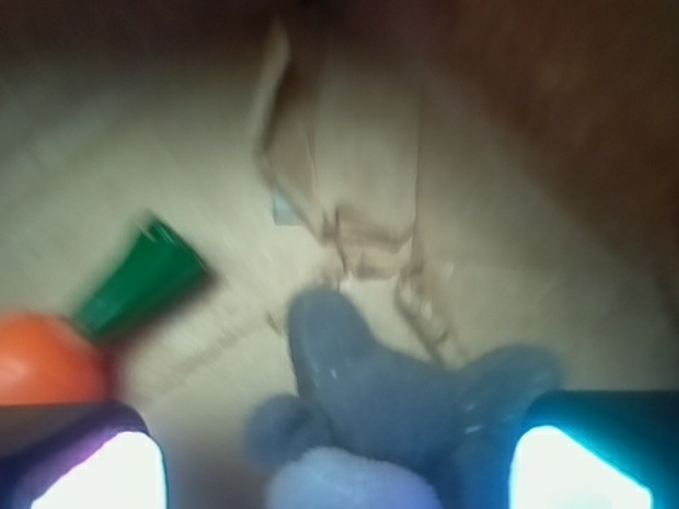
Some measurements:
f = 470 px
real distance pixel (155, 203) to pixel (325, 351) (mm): 63
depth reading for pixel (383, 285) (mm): 119
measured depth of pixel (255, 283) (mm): 119
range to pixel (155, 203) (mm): 124
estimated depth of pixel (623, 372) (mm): 115
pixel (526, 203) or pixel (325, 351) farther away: pixel (526, 203)
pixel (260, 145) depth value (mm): 129
